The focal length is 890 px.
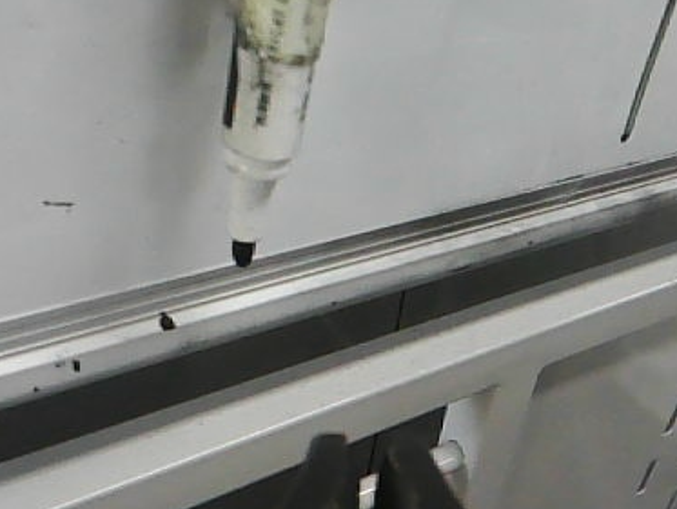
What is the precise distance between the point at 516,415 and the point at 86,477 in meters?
0.157

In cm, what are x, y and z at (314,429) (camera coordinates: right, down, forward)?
(-0.7, 4.9, 25.3)

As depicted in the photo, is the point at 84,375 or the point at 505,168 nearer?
the point at 84,375

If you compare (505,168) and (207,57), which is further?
(505,168)

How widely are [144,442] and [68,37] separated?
0.110 meters

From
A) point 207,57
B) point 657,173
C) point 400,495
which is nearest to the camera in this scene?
point 400,495

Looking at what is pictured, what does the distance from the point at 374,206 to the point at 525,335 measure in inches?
3.65

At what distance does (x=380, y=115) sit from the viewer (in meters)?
0.205

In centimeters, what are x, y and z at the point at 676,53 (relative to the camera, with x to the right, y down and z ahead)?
(9.6, -5.7, 25.2)

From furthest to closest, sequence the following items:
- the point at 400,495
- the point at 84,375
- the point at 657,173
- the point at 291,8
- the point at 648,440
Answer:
the point at 648,440 → the point at 657,173 → the point at 84,375 → the point at 291,8 → the point at 400,495

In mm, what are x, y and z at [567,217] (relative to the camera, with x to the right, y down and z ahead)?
(68, -11, 263)

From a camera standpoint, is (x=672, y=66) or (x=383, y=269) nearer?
(x=383, y=269)

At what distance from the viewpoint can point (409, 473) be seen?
0.327ft

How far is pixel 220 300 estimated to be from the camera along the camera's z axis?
208 mm

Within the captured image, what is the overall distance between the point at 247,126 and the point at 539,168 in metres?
0.116

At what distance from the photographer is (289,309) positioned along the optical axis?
0.220 metres

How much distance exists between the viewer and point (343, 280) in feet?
0.741

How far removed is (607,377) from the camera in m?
0.358

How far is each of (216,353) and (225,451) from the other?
0.032 meters

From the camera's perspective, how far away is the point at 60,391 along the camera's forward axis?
197mm

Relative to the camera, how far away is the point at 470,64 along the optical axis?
0.693ft

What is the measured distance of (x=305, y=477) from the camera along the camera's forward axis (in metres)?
0.098
